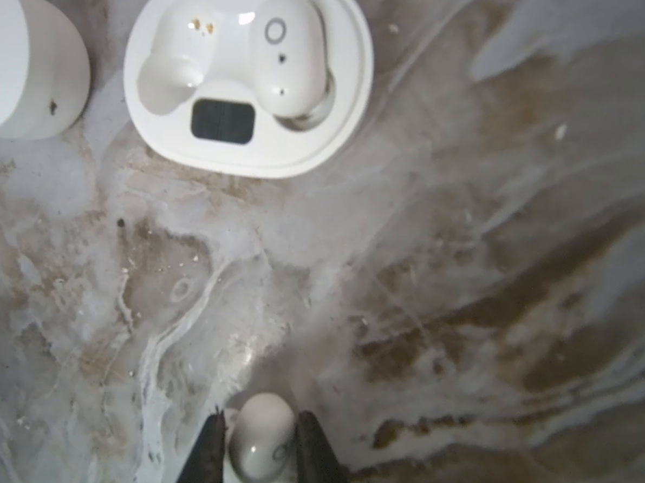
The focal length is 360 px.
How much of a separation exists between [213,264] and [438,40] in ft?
0.251

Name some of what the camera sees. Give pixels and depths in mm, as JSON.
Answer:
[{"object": "loose earbud", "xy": [261, 438], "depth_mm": 91}, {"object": "open charging case", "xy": [242, 165], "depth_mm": 78}]

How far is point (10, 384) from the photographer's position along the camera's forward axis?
12.5cm

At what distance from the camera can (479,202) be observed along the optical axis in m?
0.087

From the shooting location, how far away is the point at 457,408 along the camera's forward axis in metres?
0.094

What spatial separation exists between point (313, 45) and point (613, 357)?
3.33 inches

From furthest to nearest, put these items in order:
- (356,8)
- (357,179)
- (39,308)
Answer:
(39,308) → (357,179) → (356,8)

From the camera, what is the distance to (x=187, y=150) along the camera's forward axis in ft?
0.263

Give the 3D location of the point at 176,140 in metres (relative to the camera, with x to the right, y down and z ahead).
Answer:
(-0.034, -0.022, 0.080)

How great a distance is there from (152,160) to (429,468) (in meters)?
0.106

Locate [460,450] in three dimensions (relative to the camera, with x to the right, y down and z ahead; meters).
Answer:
(0.031, 0.046, 0.095)

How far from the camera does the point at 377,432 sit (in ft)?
0.324

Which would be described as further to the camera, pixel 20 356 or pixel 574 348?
pixel 20 356

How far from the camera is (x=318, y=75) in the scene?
7.1cm

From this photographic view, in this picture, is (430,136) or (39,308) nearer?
(430,136)

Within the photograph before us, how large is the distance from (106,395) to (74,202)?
0.063 meters

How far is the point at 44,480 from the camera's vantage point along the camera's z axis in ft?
0.417

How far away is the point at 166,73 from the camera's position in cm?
8.0
